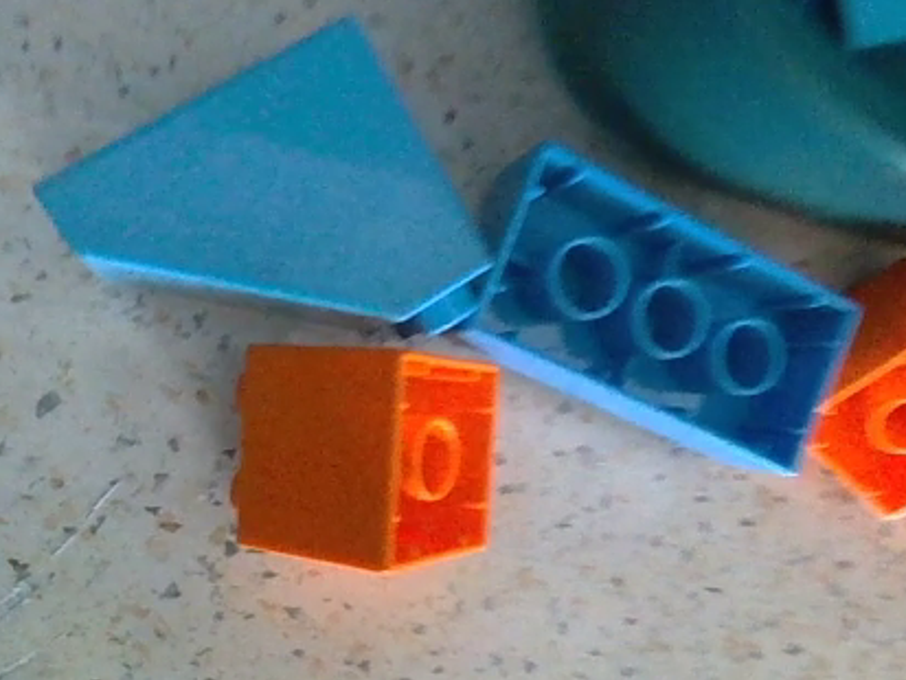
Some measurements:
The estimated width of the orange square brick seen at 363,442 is 4.1 centimeters.
